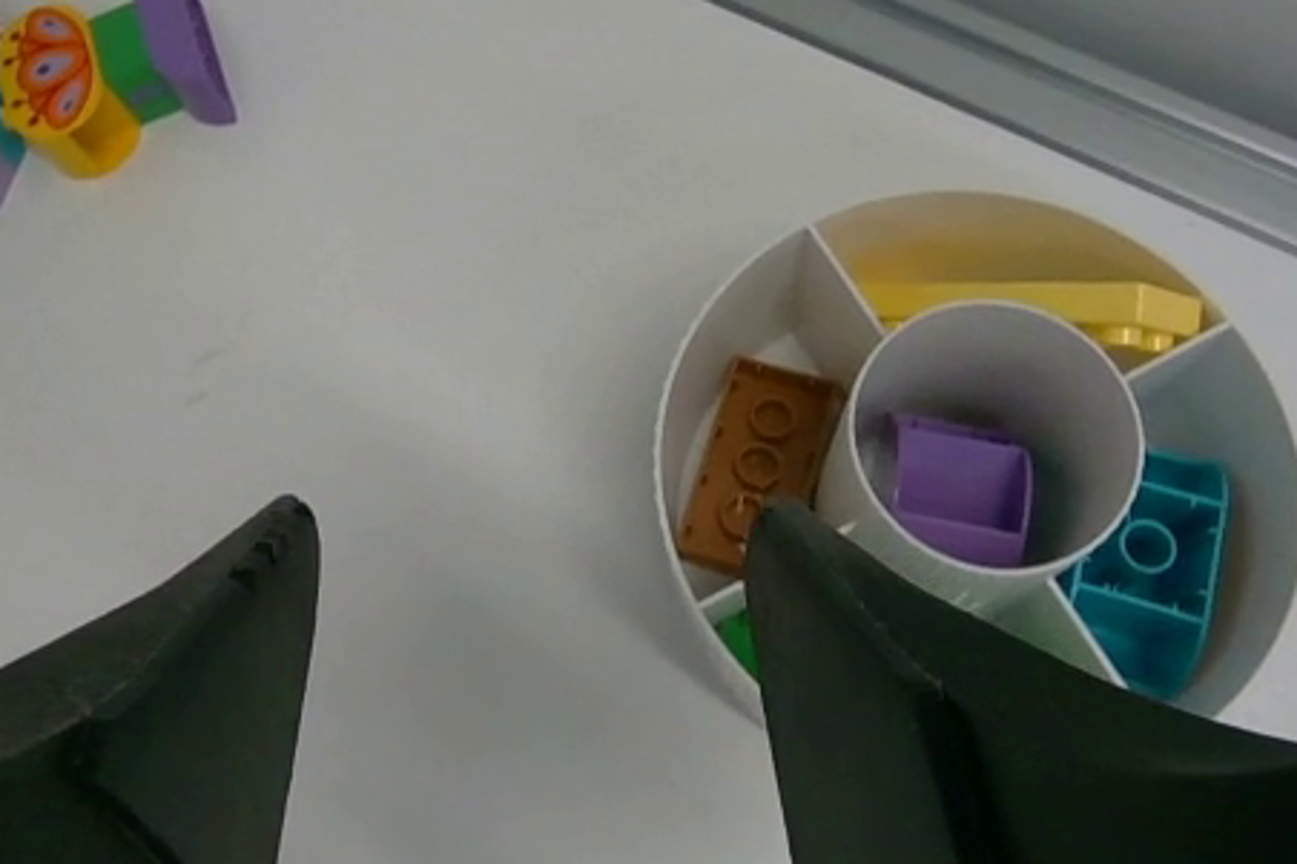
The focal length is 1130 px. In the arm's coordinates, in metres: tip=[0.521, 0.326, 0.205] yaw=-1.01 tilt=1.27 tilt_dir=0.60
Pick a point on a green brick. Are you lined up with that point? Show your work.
Green brick: pixel (124, 64)
Where the gripper would land if lowered vertically: (627, 714)
Error right in the image: about -0.177 m
Error up in the image: about 0.233 m
Image right, in the arm's axes = (cos(yaw), sin(yaw)) = (cos(-1.01), sin(-1.01)) = (0.532, -0.847)
Image up, in the arm's axes = (-sin(yaw), cos(yaw)) = (0.847, 0.532)
Move = error right * image right + error up * image up = -0.177 * (0.532, -0.847) + 0.233 * (0.847, 0.532) = (0.103, 0.274) m
Goal = tip + move = (0.521, 0.326) + (0.103, 0.274) = (0.624, 0.600) m
Length of the move = sqrt(0.103^2 + 0.274^2) = 0.293 m
Lined up (within 0.02 m)? 0.293 >= 0.02, so no
